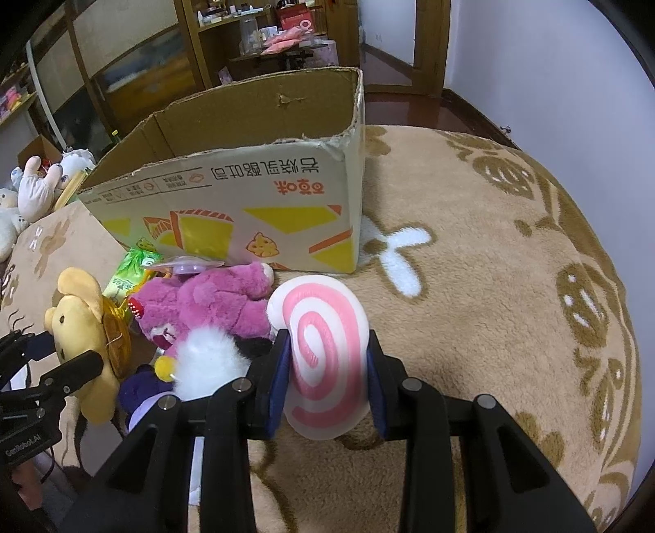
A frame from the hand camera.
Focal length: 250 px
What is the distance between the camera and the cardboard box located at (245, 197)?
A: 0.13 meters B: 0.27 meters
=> A
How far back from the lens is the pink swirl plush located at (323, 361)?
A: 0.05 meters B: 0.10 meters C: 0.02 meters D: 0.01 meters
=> B
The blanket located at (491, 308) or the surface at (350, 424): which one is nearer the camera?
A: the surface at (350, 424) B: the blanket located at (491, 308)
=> A
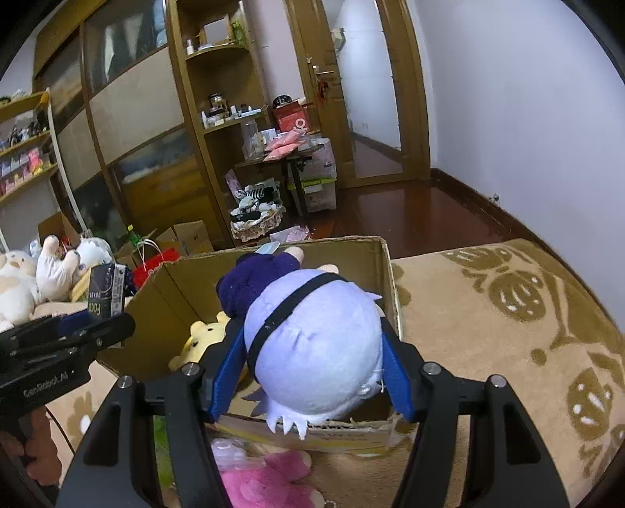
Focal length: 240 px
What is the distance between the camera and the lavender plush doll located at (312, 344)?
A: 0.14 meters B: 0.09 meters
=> B
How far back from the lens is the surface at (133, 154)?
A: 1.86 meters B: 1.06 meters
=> B
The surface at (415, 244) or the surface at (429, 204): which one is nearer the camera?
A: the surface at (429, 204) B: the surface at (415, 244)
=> B
